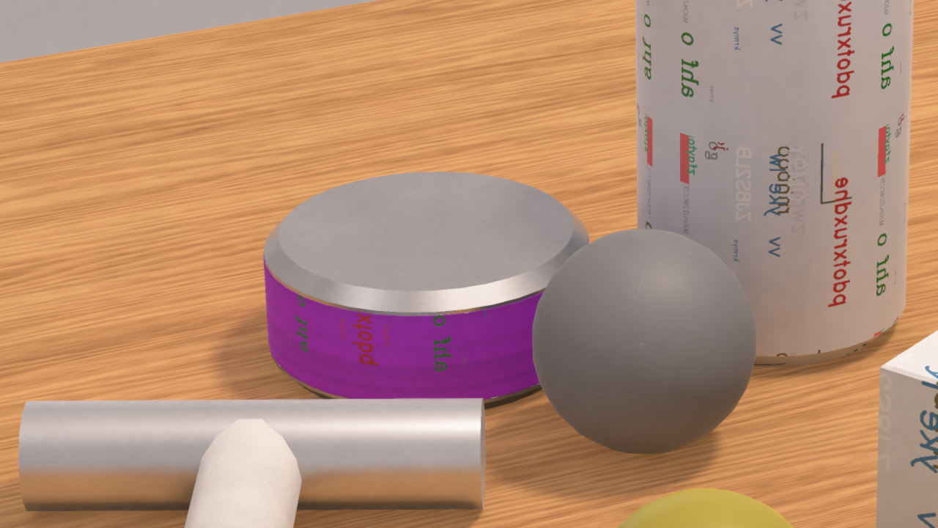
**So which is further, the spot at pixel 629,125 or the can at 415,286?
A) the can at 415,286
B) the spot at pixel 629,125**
B

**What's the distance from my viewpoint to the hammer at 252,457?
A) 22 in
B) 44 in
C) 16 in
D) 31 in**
D

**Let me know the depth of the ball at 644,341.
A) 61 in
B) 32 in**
B

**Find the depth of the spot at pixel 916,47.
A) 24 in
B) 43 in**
B

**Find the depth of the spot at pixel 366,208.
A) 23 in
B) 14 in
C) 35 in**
C

